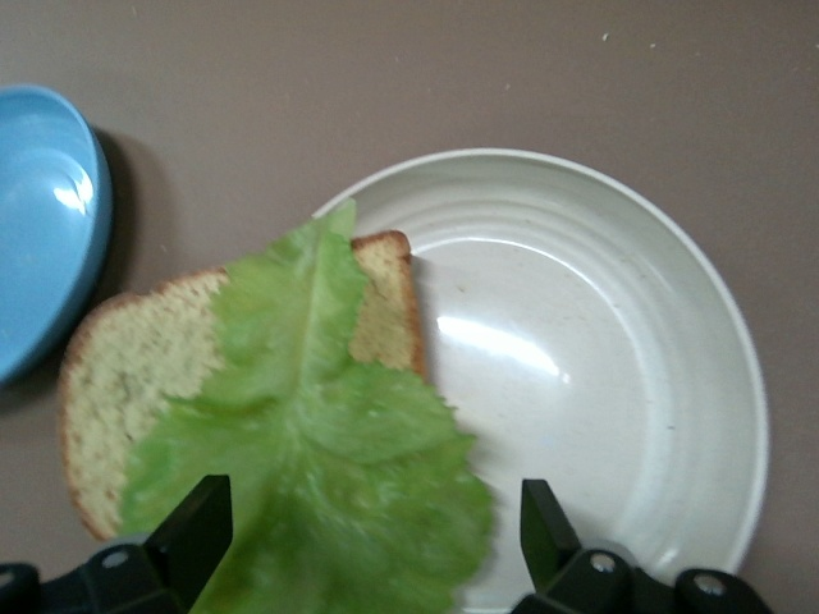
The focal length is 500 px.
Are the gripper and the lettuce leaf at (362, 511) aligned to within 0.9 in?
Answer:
yes
